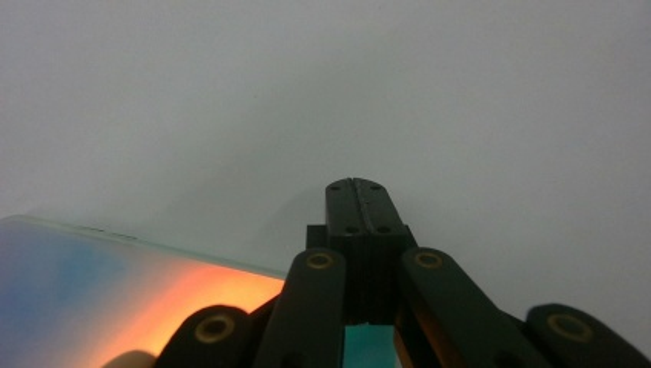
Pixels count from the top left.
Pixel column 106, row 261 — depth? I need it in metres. 0.121 metres
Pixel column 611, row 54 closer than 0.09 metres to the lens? no
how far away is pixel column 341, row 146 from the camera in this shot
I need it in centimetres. 13.2 centimetres
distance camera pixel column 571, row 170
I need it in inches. 4.7 inches
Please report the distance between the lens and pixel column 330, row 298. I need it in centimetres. 6.0 centimetres
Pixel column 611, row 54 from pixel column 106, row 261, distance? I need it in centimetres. 21.7 centimetres
